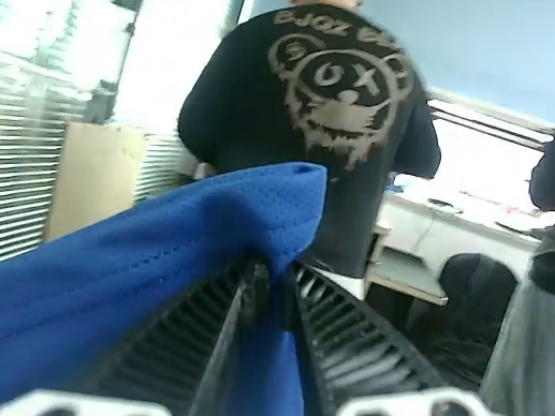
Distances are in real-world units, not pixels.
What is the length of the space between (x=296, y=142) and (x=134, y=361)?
0.79 metres

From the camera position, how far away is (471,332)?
198.3cm

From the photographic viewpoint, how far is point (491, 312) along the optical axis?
1.98 m

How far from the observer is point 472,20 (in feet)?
6.80

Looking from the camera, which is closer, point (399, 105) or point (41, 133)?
point (399, 105)

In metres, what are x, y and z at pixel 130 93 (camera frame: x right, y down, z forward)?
(-0.489, -0.382, 1.630)

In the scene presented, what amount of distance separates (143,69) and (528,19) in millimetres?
1626

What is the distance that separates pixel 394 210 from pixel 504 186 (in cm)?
50.2

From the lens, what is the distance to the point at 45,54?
133.2 centimetres

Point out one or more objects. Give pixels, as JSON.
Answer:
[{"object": "blue shirt", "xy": [106, 292]}]

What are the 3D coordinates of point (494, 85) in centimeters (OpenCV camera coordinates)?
(95.9, -54.4, 209.6)

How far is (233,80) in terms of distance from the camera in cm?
90.7

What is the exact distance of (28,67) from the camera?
1.31 metres

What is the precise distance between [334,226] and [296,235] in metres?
0.76

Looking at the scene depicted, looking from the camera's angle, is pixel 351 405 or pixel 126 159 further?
pixel 126 159

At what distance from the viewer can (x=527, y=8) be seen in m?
2.03

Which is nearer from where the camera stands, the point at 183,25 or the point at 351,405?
the point at 351,405

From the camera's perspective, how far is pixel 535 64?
2057 mm
